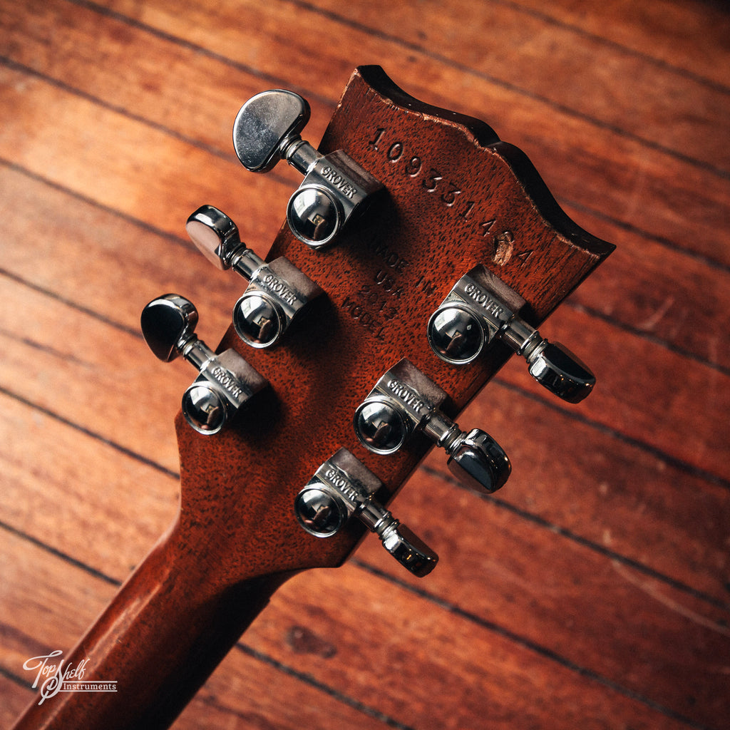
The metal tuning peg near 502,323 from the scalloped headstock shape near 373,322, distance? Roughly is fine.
5 centimeters
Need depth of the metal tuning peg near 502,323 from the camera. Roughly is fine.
29 centimeters
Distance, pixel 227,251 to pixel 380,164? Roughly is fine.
5 centimeters
